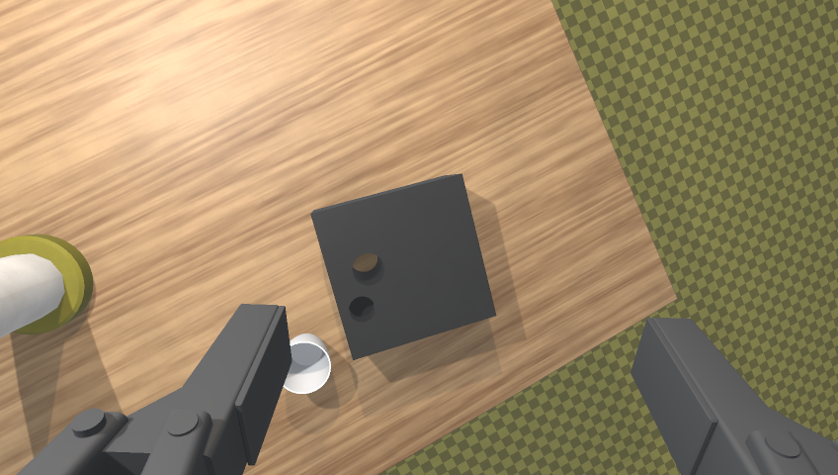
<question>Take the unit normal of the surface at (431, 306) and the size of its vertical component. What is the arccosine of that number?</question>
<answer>0°.</answer>
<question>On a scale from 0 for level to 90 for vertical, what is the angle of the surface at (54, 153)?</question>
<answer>0°.</answer>
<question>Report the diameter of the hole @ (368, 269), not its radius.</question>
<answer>2.9 centimetres.</answer>
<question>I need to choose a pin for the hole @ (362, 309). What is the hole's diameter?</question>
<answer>2.3 centimetres.</answer>
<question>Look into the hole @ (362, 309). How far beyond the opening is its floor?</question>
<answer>2.1 centimetres.</answer>
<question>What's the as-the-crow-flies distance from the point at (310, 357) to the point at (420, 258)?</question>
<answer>16.6 centimetres.</answer>
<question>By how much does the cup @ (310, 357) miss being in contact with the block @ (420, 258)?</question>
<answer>2.1 centimetres.</answer>
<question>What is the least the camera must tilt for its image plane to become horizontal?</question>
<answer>11°.</answer>
